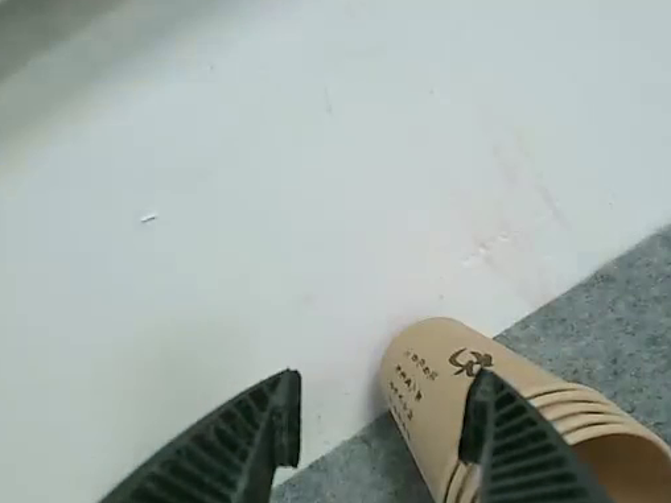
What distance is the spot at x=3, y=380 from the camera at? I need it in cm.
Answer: 24.8 centimetres.
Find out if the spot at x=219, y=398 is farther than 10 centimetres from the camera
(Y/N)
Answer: Y.
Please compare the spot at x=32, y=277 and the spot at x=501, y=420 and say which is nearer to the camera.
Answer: The spot at x=501, y=420.
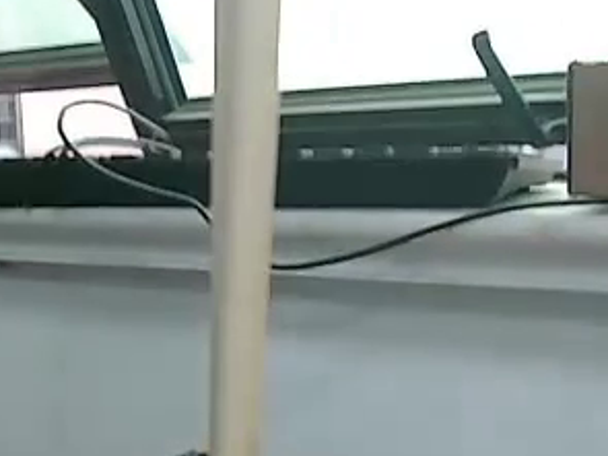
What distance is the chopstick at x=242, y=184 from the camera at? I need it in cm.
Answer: 11.3 centimetres.
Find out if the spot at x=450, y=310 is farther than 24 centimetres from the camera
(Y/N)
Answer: Y.
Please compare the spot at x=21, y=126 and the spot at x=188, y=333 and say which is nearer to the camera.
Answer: The spot at x=188, y=333.
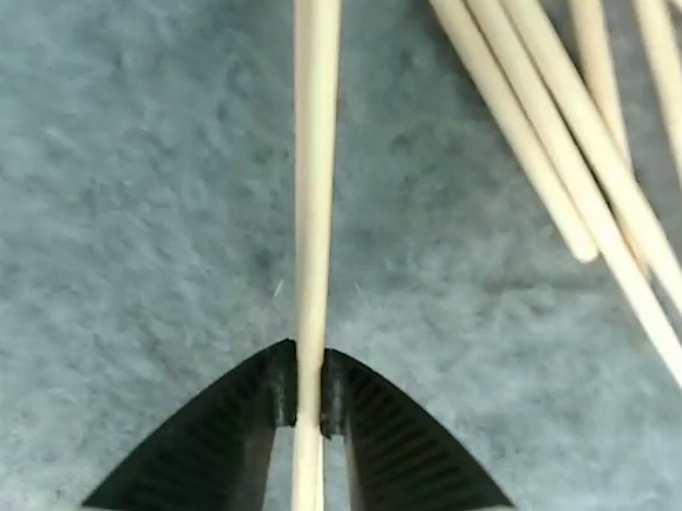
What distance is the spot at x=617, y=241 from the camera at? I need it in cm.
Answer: 12.8 centimetres.
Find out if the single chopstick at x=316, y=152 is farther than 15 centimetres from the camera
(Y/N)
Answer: N.
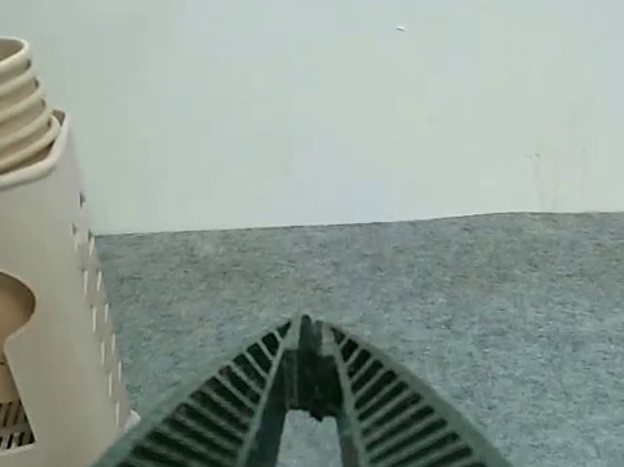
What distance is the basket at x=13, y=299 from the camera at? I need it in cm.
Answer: 19.1 centimetres.
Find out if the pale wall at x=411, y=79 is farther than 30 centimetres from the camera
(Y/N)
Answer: Y.
